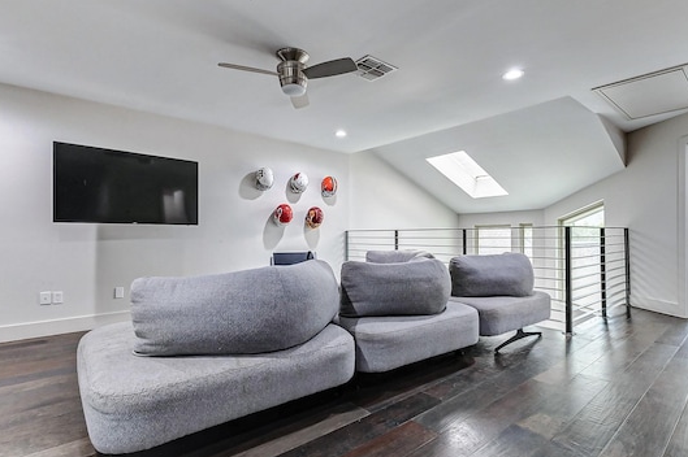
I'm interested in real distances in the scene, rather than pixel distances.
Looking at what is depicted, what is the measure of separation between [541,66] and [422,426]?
292cm

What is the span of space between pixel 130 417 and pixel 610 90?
441cm

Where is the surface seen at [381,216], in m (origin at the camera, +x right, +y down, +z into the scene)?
(0.72, -0.22, 6.49)

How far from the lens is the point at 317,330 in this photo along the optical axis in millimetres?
1880

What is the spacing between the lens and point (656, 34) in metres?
2.36

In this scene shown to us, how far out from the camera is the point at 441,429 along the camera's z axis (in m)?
1.66

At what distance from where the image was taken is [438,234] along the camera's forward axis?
723cm

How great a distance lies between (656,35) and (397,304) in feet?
8.60

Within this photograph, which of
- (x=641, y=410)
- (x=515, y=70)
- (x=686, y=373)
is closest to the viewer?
(x=641, y=410)

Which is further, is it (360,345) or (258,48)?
(258,48)

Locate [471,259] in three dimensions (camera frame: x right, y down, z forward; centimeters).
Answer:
(113, 27, 304)

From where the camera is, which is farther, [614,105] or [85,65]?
[614,105]

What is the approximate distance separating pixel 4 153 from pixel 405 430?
415 centimetres

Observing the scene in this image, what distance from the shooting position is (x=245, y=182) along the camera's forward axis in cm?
482

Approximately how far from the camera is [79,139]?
3738 millimetres

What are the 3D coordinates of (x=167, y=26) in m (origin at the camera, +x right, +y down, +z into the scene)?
(-1.17, -1.34, 2.42)

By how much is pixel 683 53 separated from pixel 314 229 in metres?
4.45

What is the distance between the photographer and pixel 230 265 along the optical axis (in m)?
4.68

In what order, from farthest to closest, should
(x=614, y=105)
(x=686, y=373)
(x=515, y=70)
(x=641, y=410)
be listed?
(x=614, y=105) > (x=515, y=70) > (x=686, y=373) > (x=641, y=410)

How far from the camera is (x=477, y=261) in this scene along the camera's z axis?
9.93 ft

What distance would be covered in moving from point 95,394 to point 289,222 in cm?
392

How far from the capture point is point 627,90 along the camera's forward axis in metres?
3.26

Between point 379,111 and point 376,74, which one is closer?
point 376,74
